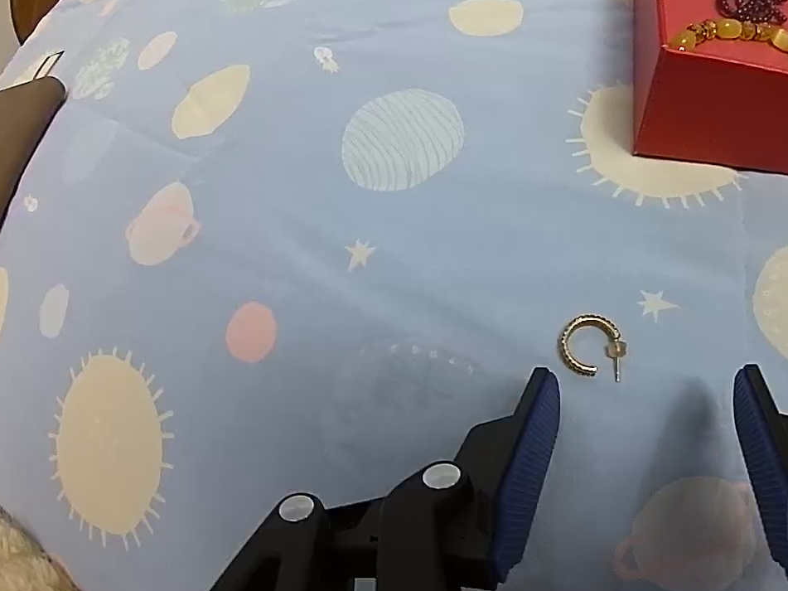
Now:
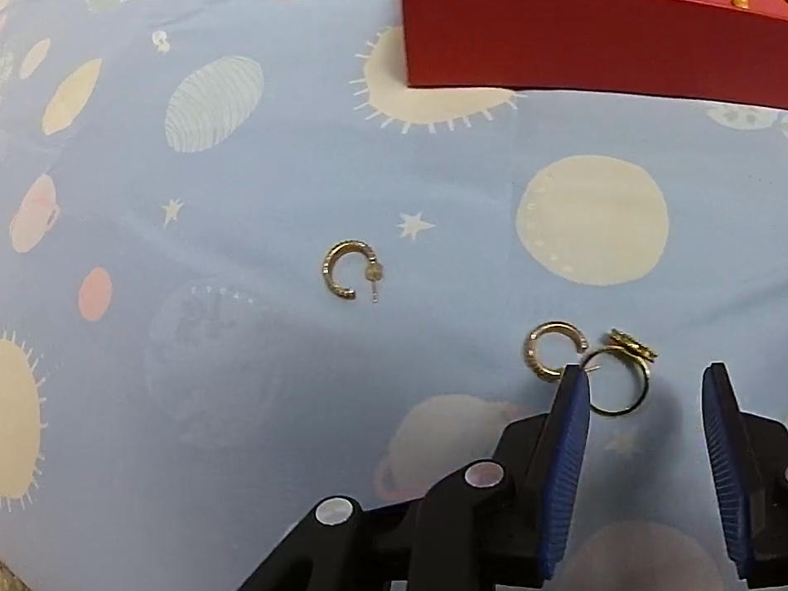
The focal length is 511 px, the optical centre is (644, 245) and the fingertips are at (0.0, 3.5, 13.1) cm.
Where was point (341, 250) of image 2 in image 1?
[580, 324]
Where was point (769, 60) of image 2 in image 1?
out of view
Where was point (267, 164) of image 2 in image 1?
[480, 219]
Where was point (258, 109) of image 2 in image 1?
[460, 155]
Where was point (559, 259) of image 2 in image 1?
out of view
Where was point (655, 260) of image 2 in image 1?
out of view
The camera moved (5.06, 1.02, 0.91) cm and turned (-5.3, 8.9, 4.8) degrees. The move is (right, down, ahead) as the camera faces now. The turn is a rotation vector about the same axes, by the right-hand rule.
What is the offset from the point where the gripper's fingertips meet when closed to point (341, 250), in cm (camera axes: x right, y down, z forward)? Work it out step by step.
Same point in image 1: (580, 324)
Lens distortion: too large to triangulate
Estimated depth: about 13.3 cm
Right of the camera: about -9.0 cm
Down from the camera: about 0.1 cm
Offset = (right, down, depth) - fingertips = (-9.0, 0.1, 13.3) - (0.0, 3.5, 13.1) = (-9.0, -3.4, 0.2) cm
Between the fingers? no
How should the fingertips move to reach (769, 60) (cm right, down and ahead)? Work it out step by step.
Same point in image 1: out of view, so can't triangulate
Estimated depth: about 18.5 cm
Right of the camera: about 4.9 cm
Down from the camera: about -7.2 cm
Offset = (right, down, depth) - fingertips = (4.9, -7.2, 18.5) - (0.0, 3.5, 13.1) = (4.9, -10.7, 5.4) cm
Between the fingers? no
